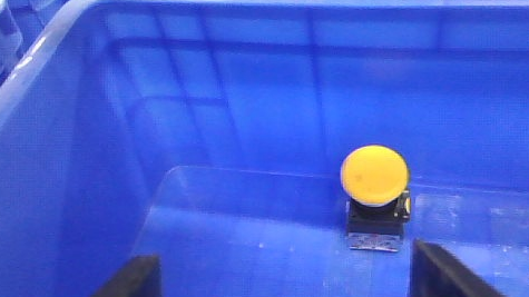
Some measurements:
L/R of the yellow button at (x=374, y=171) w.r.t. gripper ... right
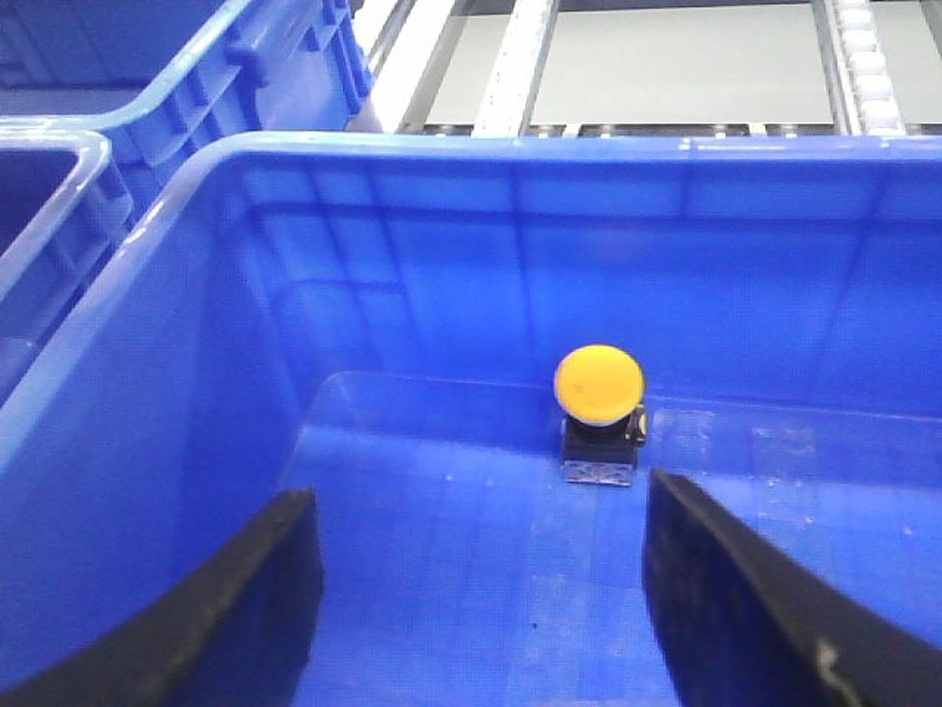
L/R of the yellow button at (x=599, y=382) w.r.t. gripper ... right
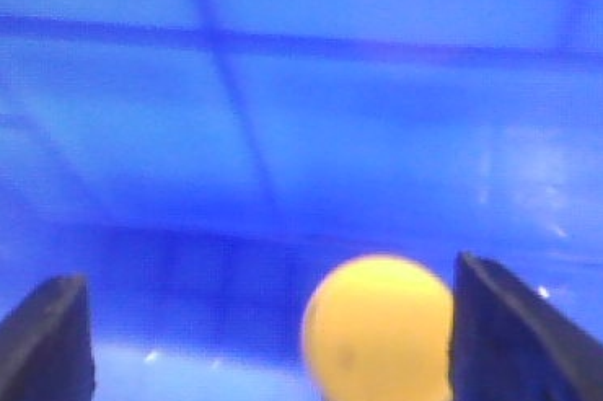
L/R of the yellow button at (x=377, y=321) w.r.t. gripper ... right
